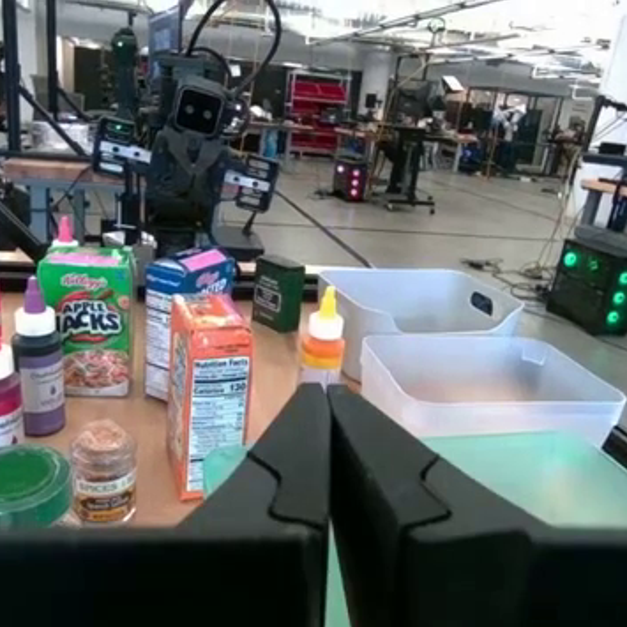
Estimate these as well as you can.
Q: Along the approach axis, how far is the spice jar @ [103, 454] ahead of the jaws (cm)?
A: About 18.7 centimeters, forward only.
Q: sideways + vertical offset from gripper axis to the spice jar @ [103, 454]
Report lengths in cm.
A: Aligning the claw with the spice jar @ [103, 454] in the gripper frame takes 11.1 centimeters to the left and 13.9 centimeters down.
